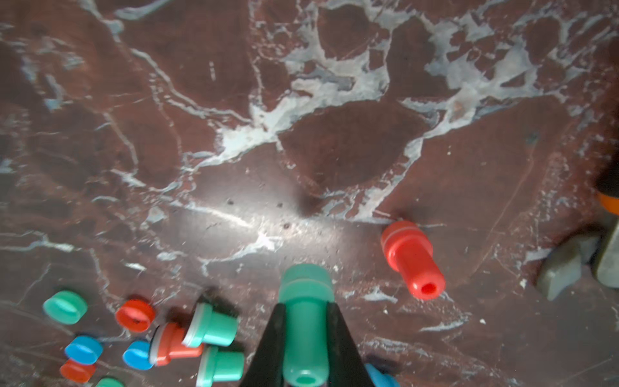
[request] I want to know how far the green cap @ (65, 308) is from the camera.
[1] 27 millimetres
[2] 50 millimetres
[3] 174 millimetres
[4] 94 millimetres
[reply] [3]
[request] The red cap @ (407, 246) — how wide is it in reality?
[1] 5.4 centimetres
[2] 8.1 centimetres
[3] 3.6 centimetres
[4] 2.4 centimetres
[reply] [4]
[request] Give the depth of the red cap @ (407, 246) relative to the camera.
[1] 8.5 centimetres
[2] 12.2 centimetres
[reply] [2]
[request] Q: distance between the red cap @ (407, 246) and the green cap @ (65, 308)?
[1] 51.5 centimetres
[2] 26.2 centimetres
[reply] [2]
